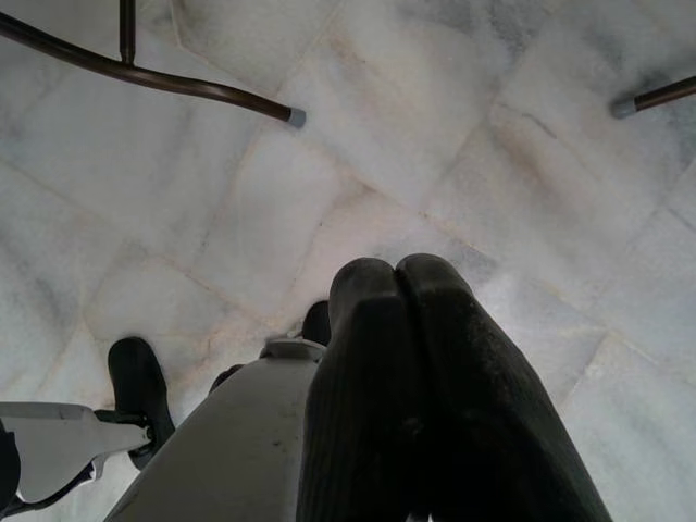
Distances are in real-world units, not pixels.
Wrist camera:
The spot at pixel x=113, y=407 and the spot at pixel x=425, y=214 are 0.543 metres apart.
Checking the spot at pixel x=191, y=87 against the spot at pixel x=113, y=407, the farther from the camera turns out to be the spot at pixel x=113, y=407.
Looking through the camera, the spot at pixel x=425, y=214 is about 0.636 metres away.
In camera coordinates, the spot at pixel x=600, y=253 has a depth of 0.628 metres.
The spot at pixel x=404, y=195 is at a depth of 0.639 metres.
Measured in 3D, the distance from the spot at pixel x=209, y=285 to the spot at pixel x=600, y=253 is 0.571 metres.
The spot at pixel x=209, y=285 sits 0.648 metres from the camera.
